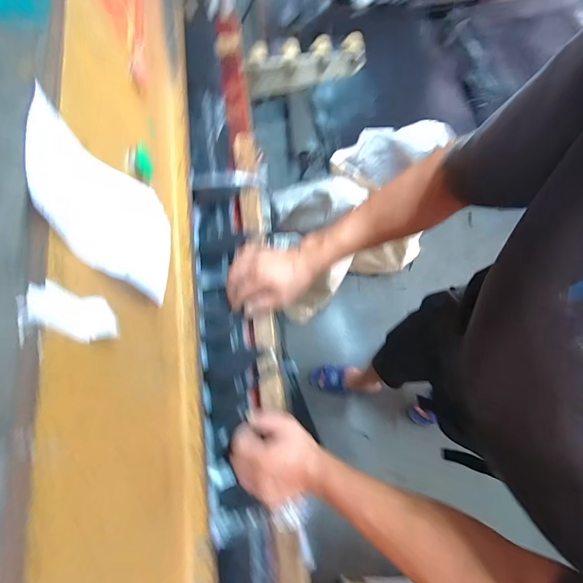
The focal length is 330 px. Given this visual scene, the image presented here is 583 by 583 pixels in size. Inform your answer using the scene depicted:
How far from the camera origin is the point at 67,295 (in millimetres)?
242

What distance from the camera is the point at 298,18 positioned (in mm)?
1877

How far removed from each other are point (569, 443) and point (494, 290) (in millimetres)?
149

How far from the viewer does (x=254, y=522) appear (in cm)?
45.8

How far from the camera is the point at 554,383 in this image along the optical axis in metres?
0.267

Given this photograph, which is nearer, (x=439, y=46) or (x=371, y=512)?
(x=371, y=512)

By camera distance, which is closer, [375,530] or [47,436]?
[47,436]

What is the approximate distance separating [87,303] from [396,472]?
1.254m

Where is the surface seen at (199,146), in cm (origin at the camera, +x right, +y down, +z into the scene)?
(-17.8, -28.0, 63.2)

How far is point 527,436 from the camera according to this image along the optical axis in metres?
0.311

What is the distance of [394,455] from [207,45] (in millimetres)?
1385

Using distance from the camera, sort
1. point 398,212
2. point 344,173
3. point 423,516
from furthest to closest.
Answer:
1. point 344,173
2. point 398,212
3. point 423,516

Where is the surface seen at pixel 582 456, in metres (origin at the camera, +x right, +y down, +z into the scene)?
(0.214, 0.121, 0.240)

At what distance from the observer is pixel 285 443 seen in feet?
1.460

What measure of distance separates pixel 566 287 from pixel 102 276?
380mm

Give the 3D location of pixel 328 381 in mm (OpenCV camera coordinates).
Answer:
(149, 366, 1320)

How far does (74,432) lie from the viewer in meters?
0.241

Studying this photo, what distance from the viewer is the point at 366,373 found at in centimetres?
125.7

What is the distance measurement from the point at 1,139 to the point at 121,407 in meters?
0.258

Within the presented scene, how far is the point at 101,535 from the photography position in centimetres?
26.9

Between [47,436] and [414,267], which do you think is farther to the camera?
[414,267]

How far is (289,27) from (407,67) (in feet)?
2.750

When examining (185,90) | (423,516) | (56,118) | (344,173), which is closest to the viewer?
(56,118)
